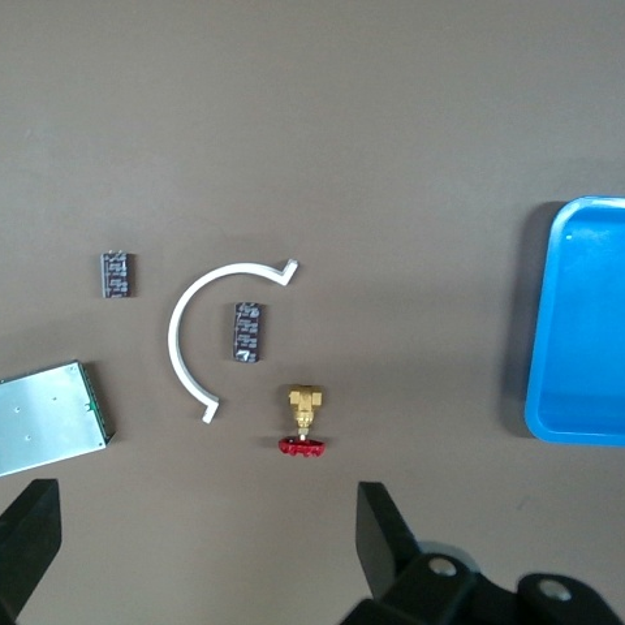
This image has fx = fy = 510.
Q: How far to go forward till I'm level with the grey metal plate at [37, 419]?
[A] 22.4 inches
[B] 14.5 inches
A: B
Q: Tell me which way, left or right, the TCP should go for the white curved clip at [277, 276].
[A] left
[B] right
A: B
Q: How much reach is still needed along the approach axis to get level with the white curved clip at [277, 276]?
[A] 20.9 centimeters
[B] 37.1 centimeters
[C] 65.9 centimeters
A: B
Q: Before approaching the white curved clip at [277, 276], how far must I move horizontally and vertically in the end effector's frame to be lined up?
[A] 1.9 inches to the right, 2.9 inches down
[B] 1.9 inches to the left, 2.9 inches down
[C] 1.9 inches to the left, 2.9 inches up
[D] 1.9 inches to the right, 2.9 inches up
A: D
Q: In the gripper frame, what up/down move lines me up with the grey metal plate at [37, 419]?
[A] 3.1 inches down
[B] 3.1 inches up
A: A
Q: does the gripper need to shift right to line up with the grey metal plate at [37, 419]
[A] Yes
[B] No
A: B
